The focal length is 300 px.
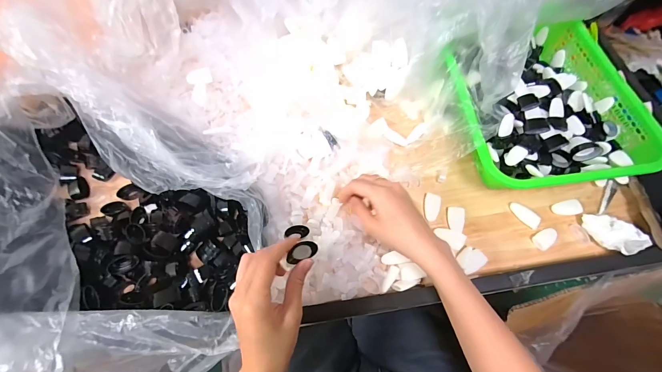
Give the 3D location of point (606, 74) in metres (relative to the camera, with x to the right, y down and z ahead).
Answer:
(0.468, -0.190, 0.511)

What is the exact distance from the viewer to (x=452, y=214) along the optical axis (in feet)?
1.521

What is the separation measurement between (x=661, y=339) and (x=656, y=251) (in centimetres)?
18.8

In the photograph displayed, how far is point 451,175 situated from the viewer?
500 mm

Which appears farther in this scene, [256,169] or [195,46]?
[195,46]

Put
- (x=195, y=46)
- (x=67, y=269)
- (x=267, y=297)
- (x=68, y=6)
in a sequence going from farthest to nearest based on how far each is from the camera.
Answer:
(x=195, y=46) → (x=68, y=6) → (x=67, y=269) → (x=267, y=297)

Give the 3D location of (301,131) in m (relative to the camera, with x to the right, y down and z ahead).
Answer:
(-0.052, -0.095, 0.521)

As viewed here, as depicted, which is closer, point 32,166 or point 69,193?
point 32,166

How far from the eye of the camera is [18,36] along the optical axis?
333 millimetres

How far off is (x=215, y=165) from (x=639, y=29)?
5.308ft

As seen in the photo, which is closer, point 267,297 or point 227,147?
point 267,297

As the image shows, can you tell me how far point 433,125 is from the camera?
0.502 meters

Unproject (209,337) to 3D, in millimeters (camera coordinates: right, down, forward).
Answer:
(-144, 179, 356)

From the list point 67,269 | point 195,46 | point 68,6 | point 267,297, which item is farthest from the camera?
point 195,46

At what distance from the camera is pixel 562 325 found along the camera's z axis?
0.450 metres

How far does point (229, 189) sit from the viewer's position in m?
0.403

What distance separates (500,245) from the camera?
452 millimetres

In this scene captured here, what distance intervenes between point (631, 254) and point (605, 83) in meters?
0.289

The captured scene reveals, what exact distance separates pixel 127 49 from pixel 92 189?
21.7 cm

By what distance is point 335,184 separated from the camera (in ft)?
1.549

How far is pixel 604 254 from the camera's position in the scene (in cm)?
44.7

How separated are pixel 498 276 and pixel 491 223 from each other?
0.083 metres

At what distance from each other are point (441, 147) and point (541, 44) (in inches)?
14.66
